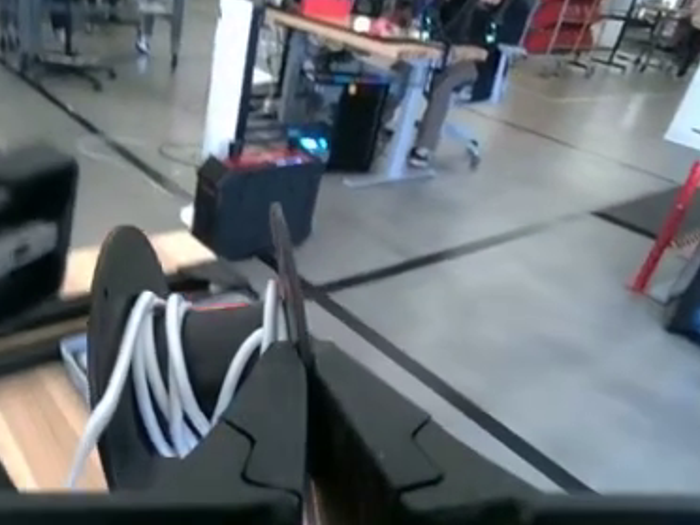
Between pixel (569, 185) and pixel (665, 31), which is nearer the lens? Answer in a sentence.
The closer one is pixel (569, 185).

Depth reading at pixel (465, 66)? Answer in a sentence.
It's roughly 3.68 metres from the lens.

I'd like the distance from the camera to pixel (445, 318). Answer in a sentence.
Pixel (445, 318) sits about 2.38 metres away.

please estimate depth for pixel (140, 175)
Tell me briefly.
Estimated at 3.04 metres.

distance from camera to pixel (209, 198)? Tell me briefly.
Somewhere near 2.24 metres.

